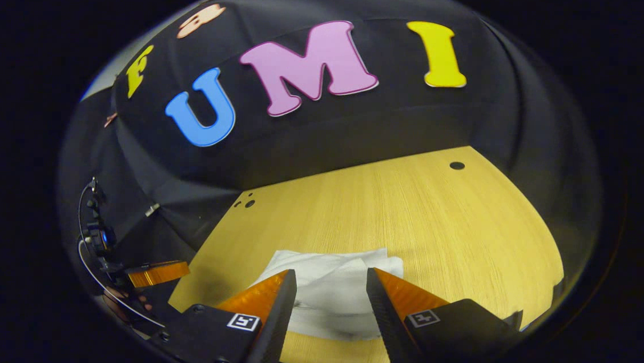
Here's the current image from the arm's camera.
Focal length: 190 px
Assess if point <234, 212> is at a larger distance from the camera than the trousers at <332, 281>. (yes/no)
=> Yes
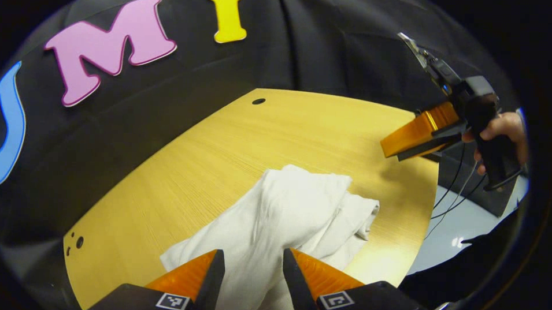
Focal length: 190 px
Assess if the pale yellow wood-grain tabletop at <182, 172> is at a larger distance from the camera than the white cotton trousers at <281, 230>. (yes/no)
=> Yes
